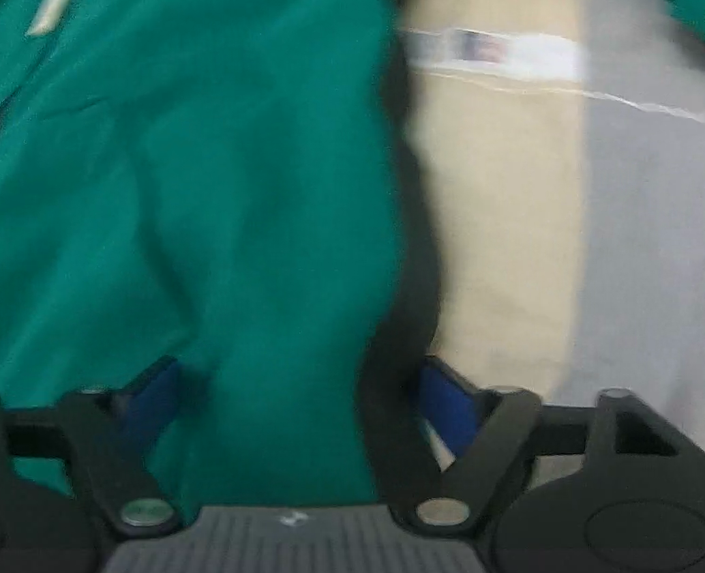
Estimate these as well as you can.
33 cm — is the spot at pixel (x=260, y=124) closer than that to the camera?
yes
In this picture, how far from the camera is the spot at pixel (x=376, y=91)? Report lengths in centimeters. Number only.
17.2
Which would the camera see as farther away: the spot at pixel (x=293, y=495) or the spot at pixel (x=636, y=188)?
spot at pixel (x=636, y=188)
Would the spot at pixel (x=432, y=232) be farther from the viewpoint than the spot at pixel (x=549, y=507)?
yes
